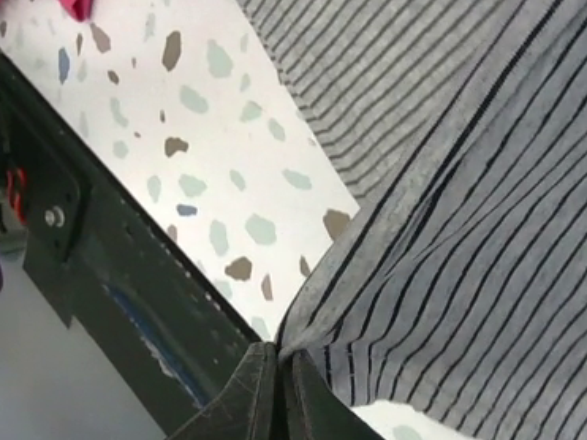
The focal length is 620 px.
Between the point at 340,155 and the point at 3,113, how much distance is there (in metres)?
0.259

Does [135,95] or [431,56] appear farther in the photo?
[135,95]

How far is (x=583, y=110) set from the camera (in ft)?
0.523

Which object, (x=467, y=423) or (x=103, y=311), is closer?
(x=467, y=423)

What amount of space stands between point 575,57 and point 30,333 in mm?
441

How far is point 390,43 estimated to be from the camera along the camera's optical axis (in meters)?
0.237

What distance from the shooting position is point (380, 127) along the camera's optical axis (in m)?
0.246

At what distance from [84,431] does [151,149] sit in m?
0.239

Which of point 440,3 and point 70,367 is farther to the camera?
point 70,367

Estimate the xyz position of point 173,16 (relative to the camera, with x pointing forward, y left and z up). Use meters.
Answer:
(0.313, 0.059, 0.098)

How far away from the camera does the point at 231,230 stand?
31.5 cm

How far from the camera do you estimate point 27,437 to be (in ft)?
1.734

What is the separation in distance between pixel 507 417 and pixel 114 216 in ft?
0.854

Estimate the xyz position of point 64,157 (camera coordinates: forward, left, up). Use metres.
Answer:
(0.390, 0.143, 0.038)

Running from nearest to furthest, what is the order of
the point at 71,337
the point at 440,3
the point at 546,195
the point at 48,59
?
the point at 546,195 → the point at 440,3 → the point at 48,59 → the point at 71,337

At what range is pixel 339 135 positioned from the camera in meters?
0.259

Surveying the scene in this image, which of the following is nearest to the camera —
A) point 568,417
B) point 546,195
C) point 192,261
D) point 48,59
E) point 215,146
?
point 546,195

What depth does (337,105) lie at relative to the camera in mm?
257

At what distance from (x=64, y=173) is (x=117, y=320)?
9.7cm

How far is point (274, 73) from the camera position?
0.278 m

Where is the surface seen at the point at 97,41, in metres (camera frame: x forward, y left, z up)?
(0.357, 0.110, 0.099)

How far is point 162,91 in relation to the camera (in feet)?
1.080

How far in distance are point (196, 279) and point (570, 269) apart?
211mm
